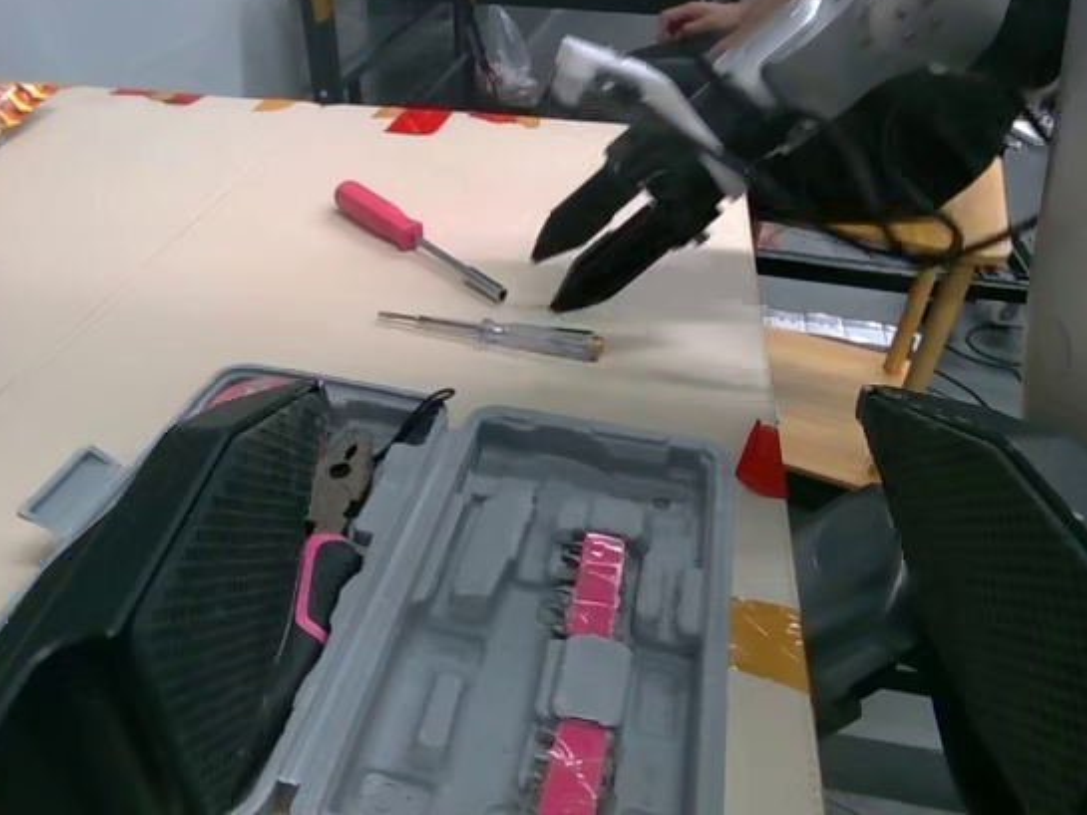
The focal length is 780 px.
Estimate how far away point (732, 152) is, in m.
0.367
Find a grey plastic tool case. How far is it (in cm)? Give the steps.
Pixel: (435, 684)
Endpoints: (338, 610), (729, 626)
Size in pixels = √((729 - 338)² + (626 - 610)²) = 391 px
Real size ≈ 14.3 cm
Depth = focal length × real size / size in pixels = 780 × 14.3 / 391 = 28.5 cm
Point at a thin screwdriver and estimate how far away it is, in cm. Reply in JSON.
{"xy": [362, 206], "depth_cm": 53.9}
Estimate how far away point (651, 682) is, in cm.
26.9
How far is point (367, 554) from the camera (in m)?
0.302
